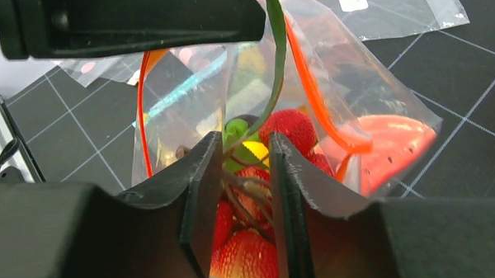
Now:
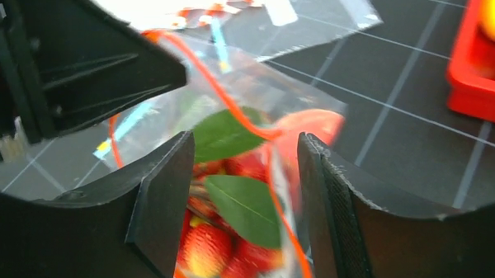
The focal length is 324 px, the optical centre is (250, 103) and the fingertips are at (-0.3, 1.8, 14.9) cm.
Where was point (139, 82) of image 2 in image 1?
[193, 16]
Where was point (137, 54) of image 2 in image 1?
out of view
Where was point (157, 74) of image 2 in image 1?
[223, 12]
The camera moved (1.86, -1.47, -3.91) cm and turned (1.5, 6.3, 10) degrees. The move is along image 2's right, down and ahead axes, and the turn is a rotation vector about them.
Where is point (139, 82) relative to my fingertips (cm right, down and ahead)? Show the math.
In image 1: (193, 16)
Lens distortion: small
Without the rotation = (193, 16) rotated by (-1.5, -6.3, -10) degrees = (142, 37)
Disparity in y = 37 - 82 = -45 px
Pixels from centre = 37 - 103 = -66 px
Depth = (focal length * move down - pixels from centre * move ahead) / disparity = (324 * (-1.47) - (-66) * (-3.91)) / (-45) = (-476.28 - 258.06) / (-45) = -734.34 / (-45) = 16.3 cm
Right of the camera = (x - centre x) * depth / focal length = (139 - 250) * 16.3 / 324 = -5.6 cm
Down from the camera = (y - centre y) * depth / focal length = (82 - 103) * 16.3 / 324 = -1.1 cm
From the fingertips = (right, down, depth) - fingertips = (-5.6, -1.1, 16.3) - (-0.3, 1.8, 14.9) = (-5.3, -2.9, 1.4) cm
If I closed now, would that point be between the fingertips? no
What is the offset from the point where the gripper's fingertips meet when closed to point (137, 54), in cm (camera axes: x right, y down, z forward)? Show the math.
In image 1: out of view, so can't triangulate
Estimated depth ≈ 16.3 cm
Right of the camera = (x - centre x) * depth / focal length = (137 - 250) * 16.3 / 324 = -5.7 cm
Down from the camera = (y - centre y) * depth / focal length = (54 - 103) * 16.3 / 324 = -2.5 cm
From the fingertips = (right, down, depth) - fingertips = (-5.7, -2.5, 16.3) - (-0.3, 1.8, 14.9) = (-5.4, -4.3, 1.4) cm
If I closed now, would that point be between the fingertips? no
